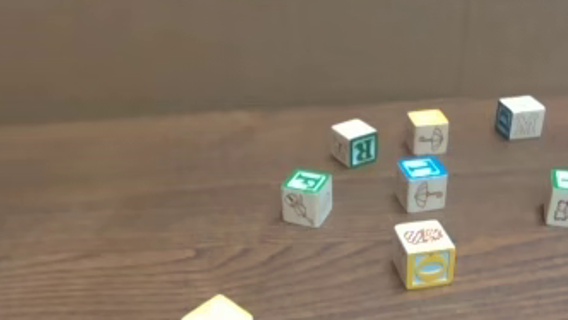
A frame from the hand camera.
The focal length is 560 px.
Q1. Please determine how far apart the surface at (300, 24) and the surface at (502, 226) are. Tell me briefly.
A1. Around 30.6 cm.

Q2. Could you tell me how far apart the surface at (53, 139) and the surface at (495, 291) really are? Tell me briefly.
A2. ~47.1 cm

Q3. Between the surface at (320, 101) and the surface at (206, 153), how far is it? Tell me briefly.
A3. They're about 16.3 cm apart.

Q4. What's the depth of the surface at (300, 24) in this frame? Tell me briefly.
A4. It's roughly 59.9 cm from the lens.

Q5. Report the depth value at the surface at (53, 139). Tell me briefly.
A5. I'd estimate 60.0 cm.

